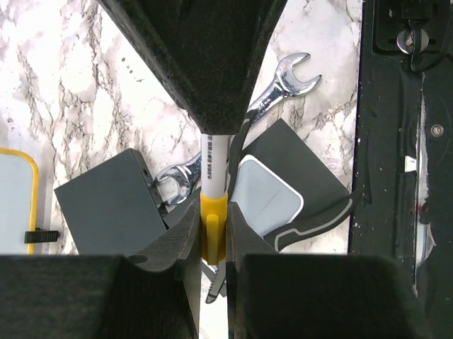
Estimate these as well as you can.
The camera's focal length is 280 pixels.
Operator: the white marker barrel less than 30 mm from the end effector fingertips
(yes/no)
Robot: No.
